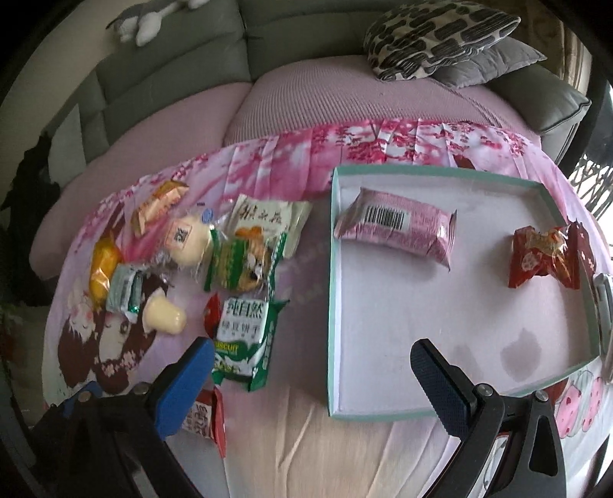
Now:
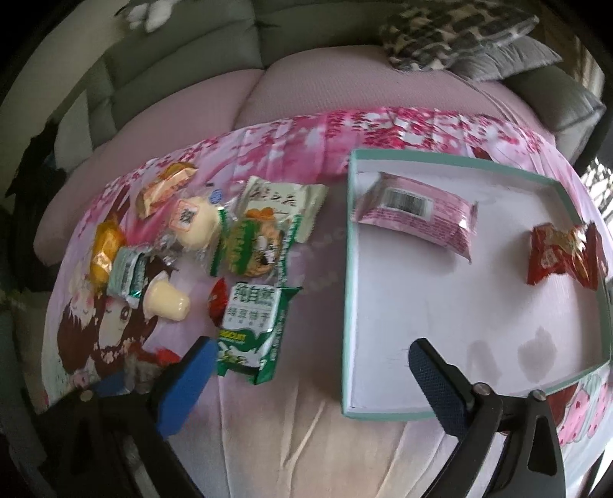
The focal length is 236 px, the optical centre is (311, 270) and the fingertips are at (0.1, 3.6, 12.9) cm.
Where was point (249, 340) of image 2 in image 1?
[242, 350]
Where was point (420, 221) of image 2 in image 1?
[399, 234]
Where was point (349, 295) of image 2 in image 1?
[333, 306]
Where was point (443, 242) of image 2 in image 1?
[422, 253]
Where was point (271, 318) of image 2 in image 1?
[261, 330]
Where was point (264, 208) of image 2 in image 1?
[253, 227]
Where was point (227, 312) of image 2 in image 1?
[221, 325]
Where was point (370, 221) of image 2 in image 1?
[351, 236]
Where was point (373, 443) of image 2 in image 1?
[361, 443]
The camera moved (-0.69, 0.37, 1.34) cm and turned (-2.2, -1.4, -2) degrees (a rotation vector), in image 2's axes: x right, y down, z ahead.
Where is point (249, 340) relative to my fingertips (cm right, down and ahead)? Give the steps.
Match in image 1: (242, 350)
Lens distortion: small
Corrected for the turn = (242, 350) rotated by (2.2, 1.4, 2) degrees = (246, 337)
Disparity in x = 246 - 249 = -3 px, too small to triangulate
Depth ≈ 15.6 cm
Right of the camera ≈ -4.3 cm
Down from the camera ≈ 4.9 cm
From the fingertips = (right, down, depth) - fingertips = (-4.3, 4.9, 15.6) - (0.1, 3.6, 12.9) = (-4.4, 1.3, 2.7) cm
Would closing now pinch that exact spot? no
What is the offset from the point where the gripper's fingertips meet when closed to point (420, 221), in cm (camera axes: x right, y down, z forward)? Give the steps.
Match in image 1: (399, 234)
Lens distortion: too large to triangulate
Depth ≈ 16.3 cm
Right of the camera ≈ 8.3 cm
Down from the camera ≈ -3.7 cm
From the fingertips = (right, down, depth) - fingertips = (8.3, -3.7, 16.3) - (0.1, 3.6, 12.9) = (8.2, -7.3, 3.4) cm
Would closing now pinch that exact spot? no
